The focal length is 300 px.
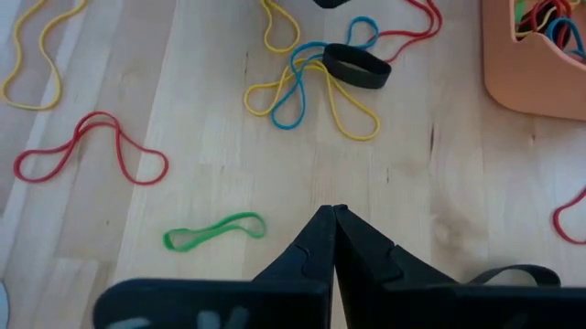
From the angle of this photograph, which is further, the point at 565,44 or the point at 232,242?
the point at 565,44

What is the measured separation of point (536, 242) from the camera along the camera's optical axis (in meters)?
0.229

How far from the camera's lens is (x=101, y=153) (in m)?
0.238

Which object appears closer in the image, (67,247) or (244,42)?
(67,247)

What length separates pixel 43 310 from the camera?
0.208 metres

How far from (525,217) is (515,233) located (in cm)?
1.7

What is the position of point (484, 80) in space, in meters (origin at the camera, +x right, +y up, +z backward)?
(0.166, 0.076, -0.258)

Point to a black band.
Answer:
[355, 67]

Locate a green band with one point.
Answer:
(212, 231)

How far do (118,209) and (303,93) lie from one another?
0.574ft

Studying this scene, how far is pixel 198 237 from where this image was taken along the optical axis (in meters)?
0.224

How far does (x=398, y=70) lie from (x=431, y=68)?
0.100ft

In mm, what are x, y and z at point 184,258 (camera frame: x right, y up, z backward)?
(-83, -68, -220)

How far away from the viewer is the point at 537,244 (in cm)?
22.9

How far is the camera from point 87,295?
21.1 cm

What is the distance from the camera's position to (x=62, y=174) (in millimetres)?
233

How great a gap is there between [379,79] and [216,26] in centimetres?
15.5

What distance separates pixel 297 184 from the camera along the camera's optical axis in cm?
23.6
